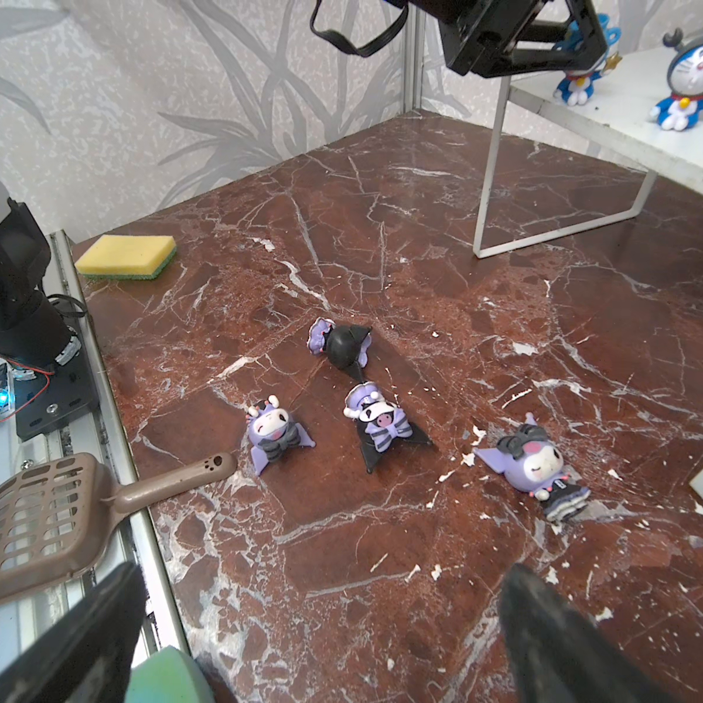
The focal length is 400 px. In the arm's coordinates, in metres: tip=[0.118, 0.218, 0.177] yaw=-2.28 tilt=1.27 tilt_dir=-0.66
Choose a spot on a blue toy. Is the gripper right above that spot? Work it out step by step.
Blue toy: at (574, 89)
Going straight down, the gripper lands at: (359, 694)
Offset right in the image ≈ 0.195 m
Offset up in the image ≈ 0.300 m
Image right, in the arm's axes = (cos(yaw), sin(yaw)) = (cos(-2.28), sin(-2.28)) = (-0.651, -0.759)
Image up, in the arm's axes = (-sin(yaw), cos(yaw)) = (0.759, -0.651)
Move = offset right × image right + offset up × image up = 0.195 × (-0.651, -0.759) + 0.300 × (0.759, -0.651) = (0.101, -0.343) m
Goal = tip + move = (0.118, 0.218) + (0.101, -0.343) = (0.219, -0.125) m
Length of the move = √(0.101² + (-0.343)²) = 0.358 m
Lined up (within 0.02 m)? 0.358 ≥ 0.02, so no
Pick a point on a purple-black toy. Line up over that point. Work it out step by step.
Purple-black toy: at (524, 457)
Going straight down, the gripper lands at: (359, 694)
Offset right in the image ≈ 0.120 m
Offset up in the image ≈ 0.108 m
Image right, in the arm's axes = (cos(yaw), sin(yaw)) = (cos(-2.28), sin(-2.28)) = (-0.651, -0.759)
Image up, in the arm's axes = (-sin(yaw), cos(yaw)) = (0.759, -0.651)
Move = offset right × image right + offset up × image up = 0.120 × (-0.651, -0.759) + 0.108 × (0.759, -0.651) = (0.004, -0.161) m
Goal = tip + move = (0.118, 0.218) + (0.004, -0.161) = (0.122, 0.057) m
Length of the move = √(0.004² + (-0.161)²) = 0.161 m
Lined up before moving (within 0.02 m)? 0.161 ≥ 0.02, so no
